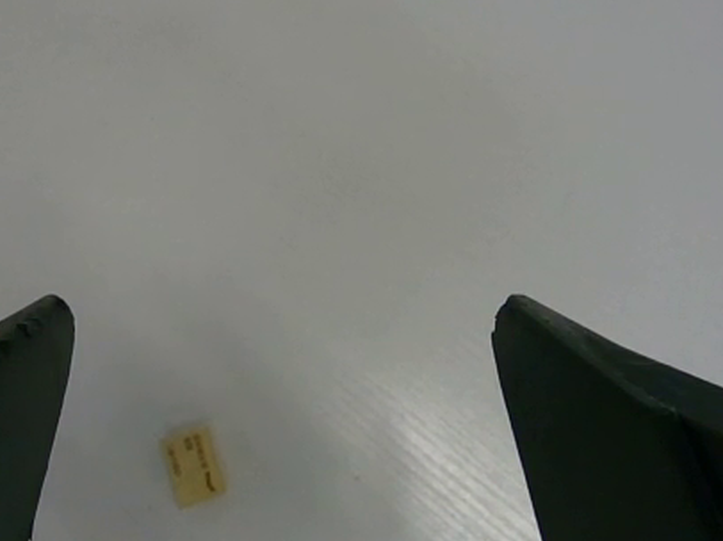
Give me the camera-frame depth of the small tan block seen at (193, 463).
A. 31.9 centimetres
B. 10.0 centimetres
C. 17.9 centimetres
A. 31.9 centimetres
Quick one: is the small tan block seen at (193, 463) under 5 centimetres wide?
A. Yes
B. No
A. Yes
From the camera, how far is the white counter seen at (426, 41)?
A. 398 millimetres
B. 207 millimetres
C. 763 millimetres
A. 398 millimetres
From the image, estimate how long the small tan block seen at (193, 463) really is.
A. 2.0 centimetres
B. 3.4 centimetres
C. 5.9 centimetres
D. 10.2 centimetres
B. 3.4 centimetres
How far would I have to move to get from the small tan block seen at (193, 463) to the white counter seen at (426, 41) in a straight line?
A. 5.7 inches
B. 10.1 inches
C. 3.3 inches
B. 10.1 inches
